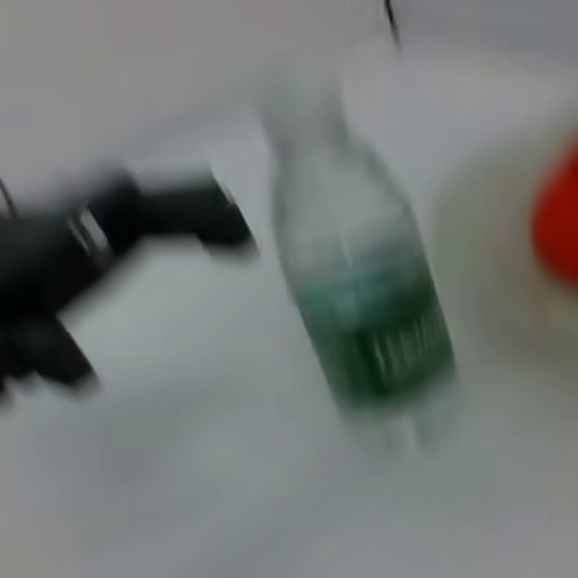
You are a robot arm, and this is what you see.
Prompt: Am I right that the bottle is wider than 13 cm?
A: No
B: Yes
Response: A

